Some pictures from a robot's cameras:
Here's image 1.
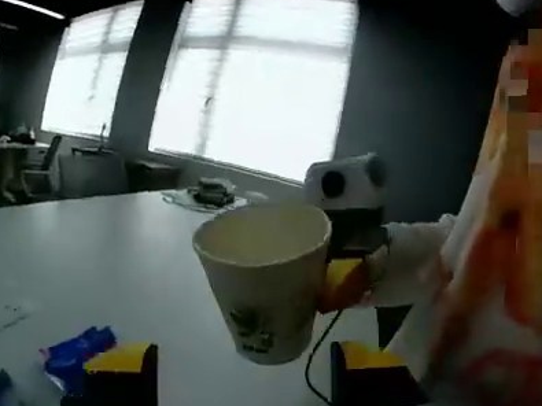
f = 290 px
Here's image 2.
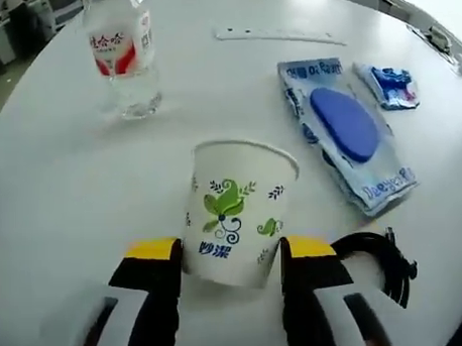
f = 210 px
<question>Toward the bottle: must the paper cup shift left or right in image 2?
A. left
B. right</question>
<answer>A.</answer>
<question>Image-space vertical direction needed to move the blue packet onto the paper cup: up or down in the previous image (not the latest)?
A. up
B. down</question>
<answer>A.</answer>
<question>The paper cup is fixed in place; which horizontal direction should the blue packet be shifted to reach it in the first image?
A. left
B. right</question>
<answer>B.</answer>
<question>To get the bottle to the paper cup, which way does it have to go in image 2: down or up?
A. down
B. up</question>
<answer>A.</answer>
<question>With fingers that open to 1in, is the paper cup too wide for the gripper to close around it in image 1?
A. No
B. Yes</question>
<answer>B.</answer>
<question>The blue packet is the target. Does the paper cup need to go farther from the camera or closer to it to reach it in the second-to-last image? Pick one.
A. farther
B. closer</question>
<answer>A.</answer>
